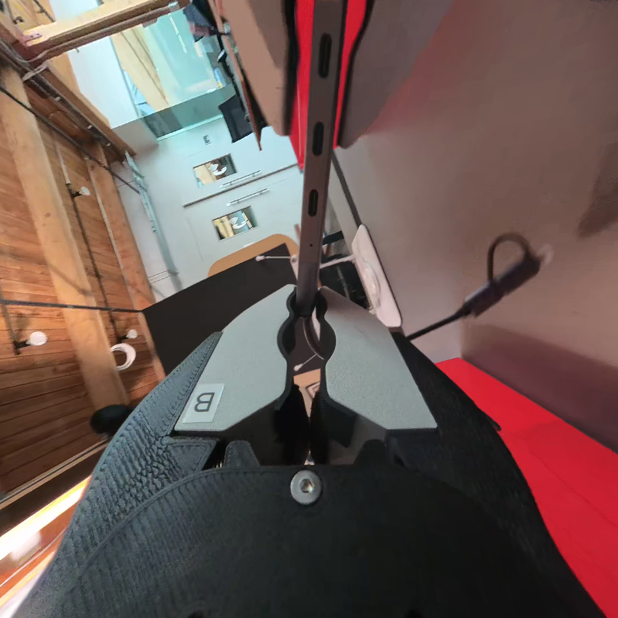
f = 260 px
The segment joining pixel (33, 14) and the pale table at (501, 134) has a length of 22.9 feet.
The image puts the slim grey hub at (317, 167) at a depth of 0.3 feet.
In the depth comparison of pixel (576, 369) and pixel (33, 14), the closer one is pixel (576, 369).
